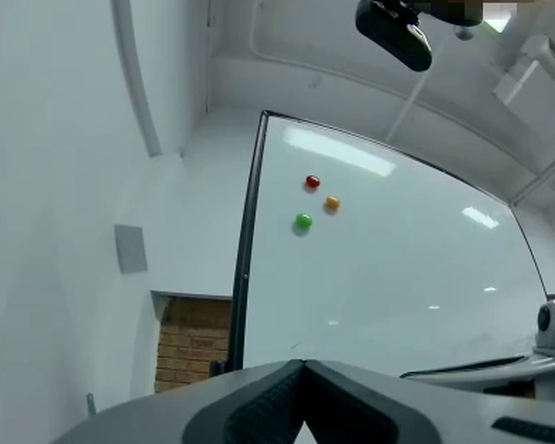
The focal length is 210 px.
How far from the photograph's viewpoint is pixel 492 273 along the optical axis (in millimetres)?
401

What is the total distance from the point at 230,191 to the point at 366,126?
148.1 cm

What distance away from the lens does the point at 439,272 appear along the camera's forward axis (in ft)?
1.181

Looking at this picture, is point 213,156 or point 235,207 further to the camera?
point 213,156

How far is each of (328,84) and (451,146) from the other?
1530mm

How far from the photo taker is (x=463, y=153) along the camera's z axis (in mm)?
1942

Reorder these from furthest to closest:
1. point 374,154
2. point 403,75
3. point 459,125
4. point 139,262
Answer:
point 459,125 > point 403,75 > point 139,262 > point 374,154

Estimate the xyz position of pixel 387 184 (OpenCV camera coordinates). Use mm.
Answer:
(263, -98, 480)

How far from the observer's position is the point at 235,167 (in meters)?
1.406

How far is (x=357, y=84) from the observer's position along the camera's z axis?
1.612m

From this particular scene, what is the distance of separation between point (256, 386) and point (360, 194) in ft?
1.415

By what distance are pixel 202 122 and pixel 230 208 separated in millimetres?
905

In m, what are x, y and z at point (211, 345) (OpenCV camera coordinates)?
(-0.336, 0.585, 0.910)

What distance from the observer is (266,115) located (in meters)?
0.535

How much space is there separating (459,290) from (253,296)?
0.430m

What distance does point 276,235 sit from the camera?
1.103 ft

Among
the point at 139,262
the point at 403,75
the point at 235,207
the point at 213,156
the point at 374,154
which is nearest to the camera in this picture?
the point at 374,154

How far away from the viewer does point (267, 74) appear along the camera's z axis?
64.11 inches

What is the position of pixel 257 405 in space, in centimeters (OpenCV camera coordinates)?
(-0.8, 6.1, 5.6)

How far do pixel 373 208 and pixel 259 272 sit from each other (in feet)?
0.907

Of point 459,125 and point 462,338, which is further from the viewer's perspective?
point 459,125

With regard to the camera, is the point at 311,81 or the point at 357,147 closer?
the point at 357,147

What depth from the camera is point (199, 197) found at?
4.036 ft
